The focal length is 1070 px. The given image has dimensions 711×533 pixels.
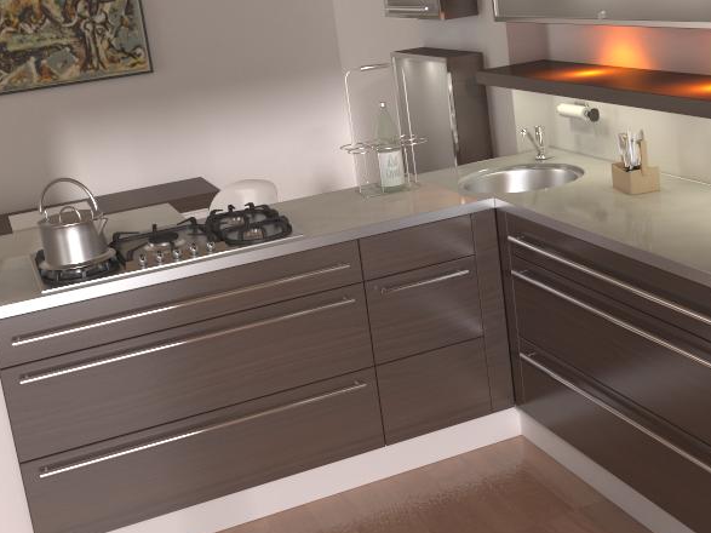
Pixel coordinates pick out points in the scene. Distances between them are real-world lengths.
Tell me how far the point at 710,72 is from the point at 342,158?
354cm

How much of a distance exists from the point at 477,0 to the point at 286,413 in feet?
6.06

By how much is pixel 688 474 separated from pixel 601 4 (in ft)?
4.51

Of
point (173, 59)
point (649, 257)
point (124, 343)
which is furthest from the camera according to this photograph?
point (173, 59)

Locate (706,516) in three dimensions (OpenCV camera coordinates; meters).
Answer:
(0.91, 0.65, 2.78)

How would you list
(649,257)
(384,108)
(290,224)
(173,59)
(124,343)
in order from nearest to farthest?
1. (649,257)
2. (124,343)
3. (290,224)
4. (384,108)
5. (173,59)

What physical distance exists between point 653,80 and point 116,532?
2162 millimetres

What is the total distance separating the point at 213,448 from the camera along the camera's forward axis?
3.39 metres

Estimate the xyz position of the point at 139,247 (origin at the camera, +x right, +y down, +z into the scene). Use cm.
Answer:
(-65, -6, 334)

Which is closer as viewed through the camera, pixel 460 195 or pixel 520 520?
pixel 520 520

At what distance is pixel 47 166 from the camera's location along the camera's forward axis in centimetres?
597

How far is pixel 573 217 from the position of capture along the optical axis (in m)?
3.17

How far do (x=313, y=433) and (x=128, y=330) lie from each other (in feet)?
2.26

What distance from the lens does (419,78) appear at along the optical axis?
4.54 m

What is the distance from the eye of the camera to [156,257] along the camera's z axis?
3256 millimetres

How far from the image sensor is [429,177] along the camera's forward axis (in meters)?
3.98

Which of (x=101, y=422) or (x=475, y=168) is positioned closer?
(x=101, y=422)

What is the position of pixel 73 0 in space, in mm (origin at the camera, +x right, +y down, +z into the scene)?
(-1507, -1425, 5796)

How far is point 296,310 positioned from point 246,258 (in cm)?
24

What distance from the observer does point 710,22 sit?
2673mm

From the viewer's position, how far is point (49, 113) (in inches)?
232

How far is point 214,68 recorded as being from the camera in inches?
242

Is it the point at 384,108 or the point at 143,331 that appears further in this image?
the point at 384,108
